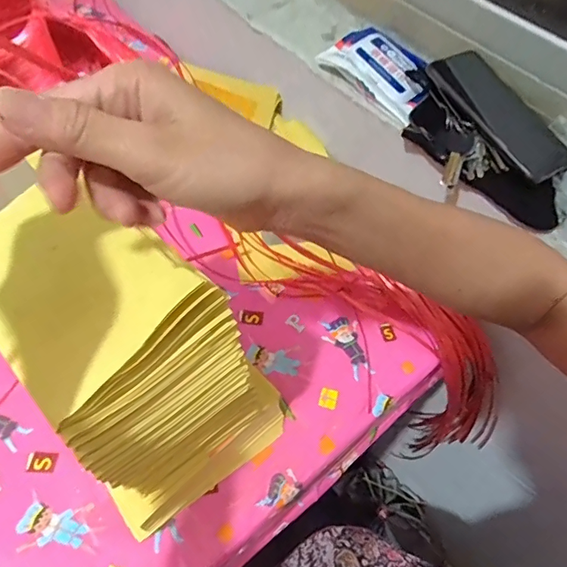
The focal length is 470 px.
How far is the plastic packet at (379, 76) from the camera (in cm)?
57.7
